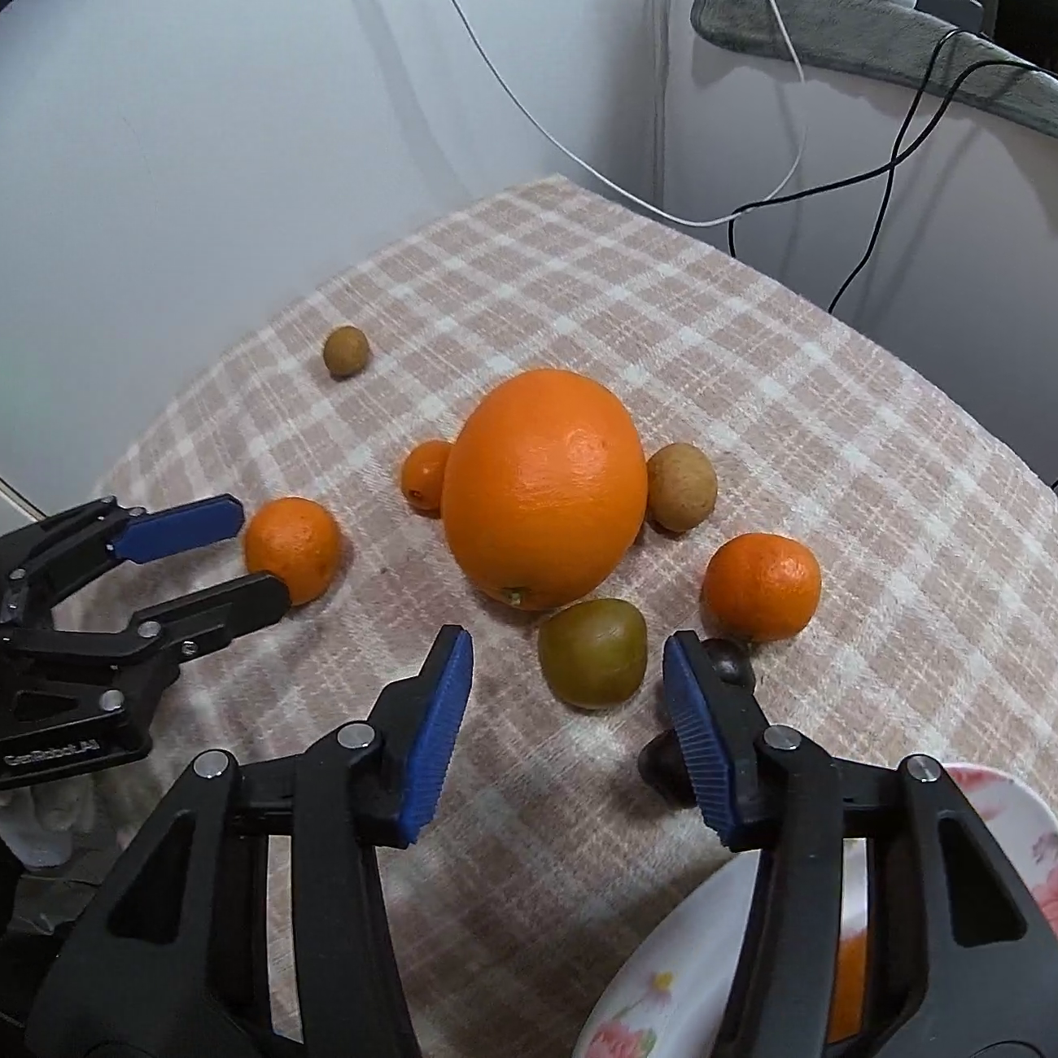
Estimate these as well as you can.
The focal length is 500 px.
Which direction would be a mistaken instruction for sliding from the small mandarin at [424, 477] over to the brown fruit at [681, 487] in this image, right or left?

left

Is it a mistake to try to cover the big orange at [546, 487] with a cloth cut exactly to the outline of the green-brown fruit at [594, 661]?

yes

If motion from the brown fruit at [681, 487]'s position to the small mandarin at [424, 477]'s position continued one more equal step, would it end up to the right or left of the small mandarin at [424, 477]?

left

